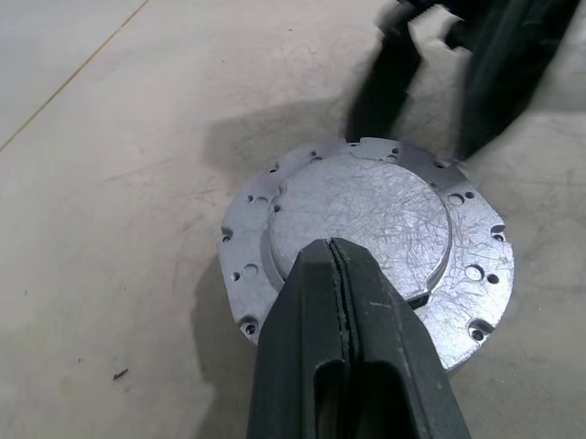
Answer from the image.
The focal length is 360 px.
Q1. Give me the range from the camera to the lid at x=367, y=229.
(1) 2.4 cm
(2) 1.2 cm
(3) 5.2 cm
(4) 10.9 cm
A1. 4

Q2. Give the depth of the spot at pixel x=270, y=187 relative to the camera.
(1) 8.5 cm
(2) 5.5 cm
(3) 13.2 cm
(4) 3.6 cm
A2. 3

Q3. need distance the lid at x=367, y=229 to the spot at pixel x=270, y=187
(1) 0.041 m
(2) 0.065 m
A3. 1

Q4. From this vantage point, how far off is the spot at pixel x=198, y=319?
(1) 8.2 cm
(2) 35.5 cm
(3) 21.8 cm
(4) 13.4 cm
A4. 4

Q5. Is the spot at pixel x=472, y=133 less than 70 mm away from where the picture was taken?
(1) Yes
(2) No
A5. 2

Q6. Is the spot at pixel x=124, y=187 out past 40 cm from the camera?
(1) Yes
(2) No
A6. 2

